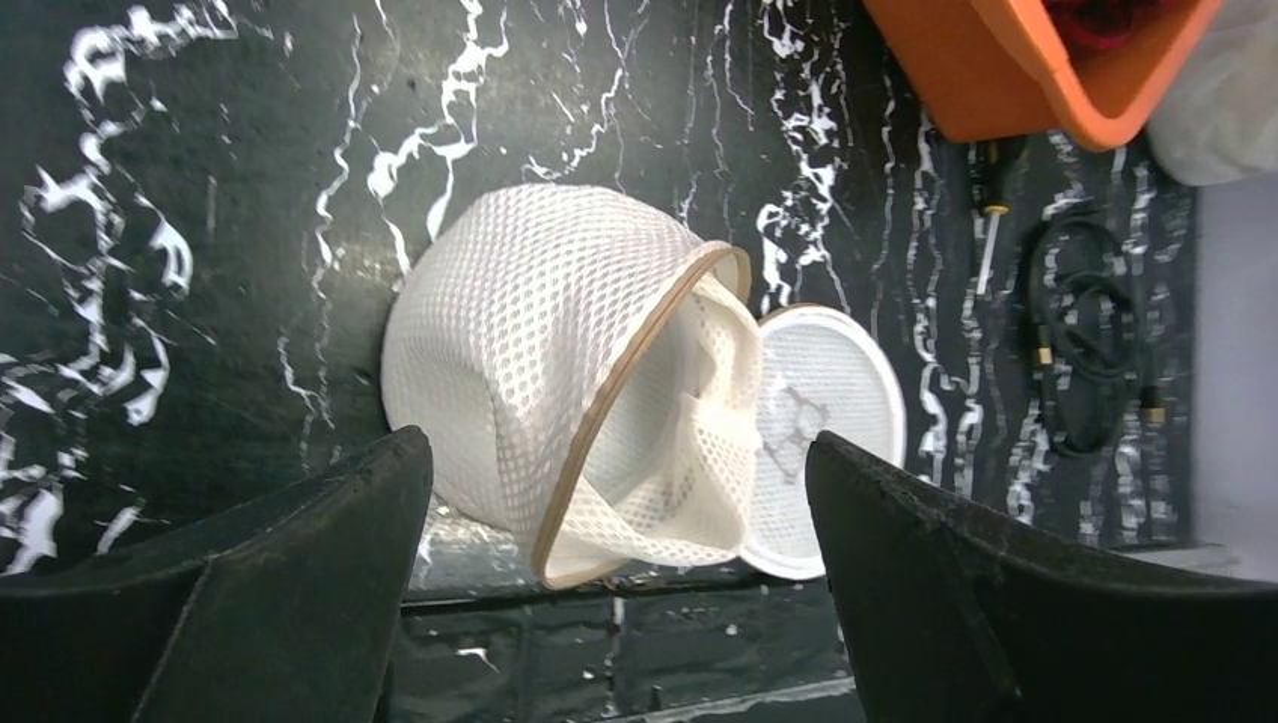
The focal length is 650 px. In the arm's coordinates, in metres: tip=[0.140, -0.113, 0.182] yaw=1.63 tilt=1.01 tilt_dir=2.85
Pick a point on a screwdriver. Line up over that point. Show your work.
Screwdriver: at (996, 172)
Where the gripper would land: (528, 432)
Gap right in the image ≈ 0.387 m
Gap up in the image ≈ 0.173 m
Image right, in the arm's axes = (cos(yaw), sin(yaw)) = (cos(1.63), sin(1.63)) = (-0.059, 0.998)
Image up, in the arm's axes = (-sin(yaw), cos(yaw)) = (-0.998, -0.059)
Move = gap right * image right + gap up * image up = 0.387 * (-0.059, 0.998) + 0.173 * (-0.998, -0.059) = (-0.195, 0.376) m
Goal = tip + move = (0.140, -0.113) + (-0.195, 0.376) = (-0.055, 0.263) m
Length of the move = sqrt((-0.195)^2 + 0.376^2) = 0.424 m
Lined up already (within 0.02 m)? 0.424 >= 0.02, so no
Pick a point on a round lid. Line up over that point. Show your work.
Round lid: at (832, 390)
Where the gripper would land: (528, 432)
Gap right in the image ≈ 0.235 m
Gap up in the image ≈ 0.014 m
Image right, in the arm's axes = (cos(yaw), sin(yaw)) = (cos(1.63), sin(1.63)) = (-0.059, 0.998)
Image up, in the arm's axes = (-sin(yaw), cos(yaw)) = (-0.998, -0.059)
Move = gap right * image right + gap up * image up = 0.235 * (-0.059, 0.998) + 0.014 * (-0.998, -0.059) = (-0.028, 0.234) m
Goal = tip + move = (0.140, -0.113) + (-0.028, 0.234) = (0.112, 0.121) m
Length of the move = sqrt((-0.028)^2 + 0.234^2) = 0.236 m
Lined up already (within 0.02 m)? 0.236 >= 0.02, so no
